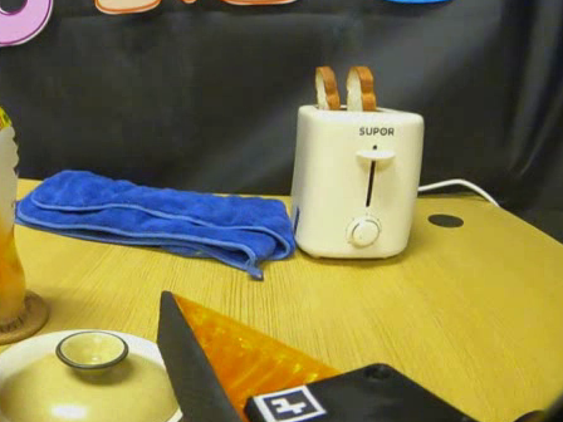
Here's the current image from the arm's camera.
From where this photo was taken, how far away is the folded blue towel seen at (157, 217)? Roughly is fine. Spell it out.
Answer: Four hundred forty-six millimetres.
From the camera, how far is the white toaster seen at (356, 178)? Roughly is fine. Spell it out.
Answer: Four hundred three millimetres.
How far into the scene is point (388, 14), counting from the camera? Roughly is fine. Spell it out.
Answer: Six hundred thirty-seven millimetres.
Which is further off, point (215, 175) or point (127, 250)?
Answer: Point (215, 175).
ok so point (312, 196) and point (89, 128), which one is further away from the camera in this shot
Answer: Point (89, 128).
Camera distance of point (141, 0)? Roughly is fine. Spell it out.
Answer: Six hundred seventeen millimetres.
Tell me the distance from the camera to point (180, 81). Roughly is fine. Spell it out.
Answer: Six hundred eighty-three millimetres.
